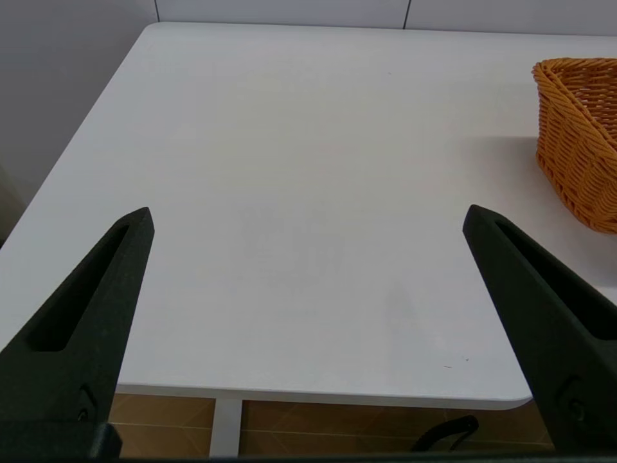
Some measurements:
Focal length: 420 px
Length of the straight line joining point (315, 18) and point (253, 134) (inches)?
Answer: 12.1 inches.
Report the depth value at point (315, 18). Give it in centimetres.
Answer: 65.5 centimetres.
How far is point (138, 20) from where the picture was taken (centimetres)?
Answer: 64.0 centimetres.
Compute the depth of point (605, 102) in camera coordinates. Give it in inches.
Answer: 17.7 inches.
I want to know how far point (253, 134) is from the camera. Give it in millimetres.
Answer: 461 millimetres.
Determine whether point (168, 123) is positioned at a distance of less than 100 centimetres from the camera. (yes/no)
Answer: Yes.
